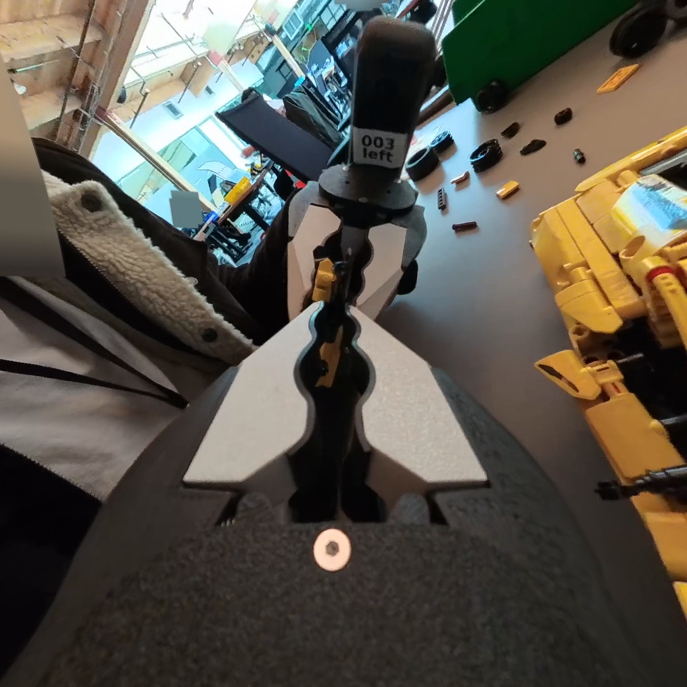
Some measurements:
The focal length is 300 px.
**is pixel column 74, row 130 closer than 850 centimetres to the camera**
yes

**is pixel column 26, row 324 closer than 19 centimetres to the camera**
no

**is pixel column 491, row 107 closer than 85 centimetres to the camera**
yes

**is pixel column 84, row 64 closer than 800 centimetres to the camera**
yes

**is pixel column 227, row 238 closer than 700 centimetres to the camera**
yes

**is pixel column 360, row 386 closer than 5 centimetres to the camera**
no

